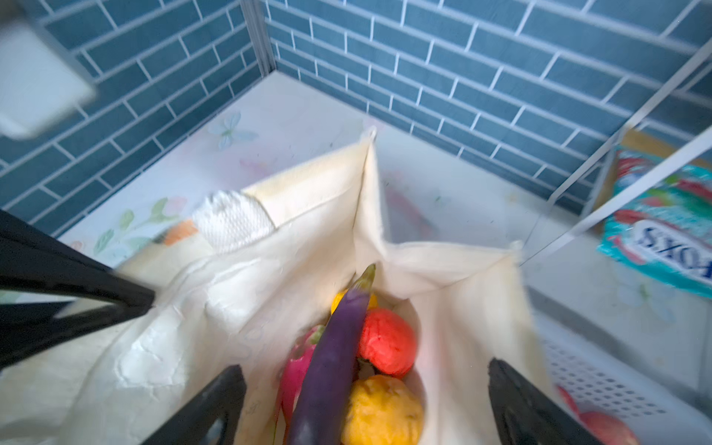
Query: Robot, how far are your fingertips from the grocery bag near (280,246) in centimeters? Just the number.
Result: 11.5
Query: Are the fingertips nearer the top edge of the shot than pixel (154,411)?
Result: yes
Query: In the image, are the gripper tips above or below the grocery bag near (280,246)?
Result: below
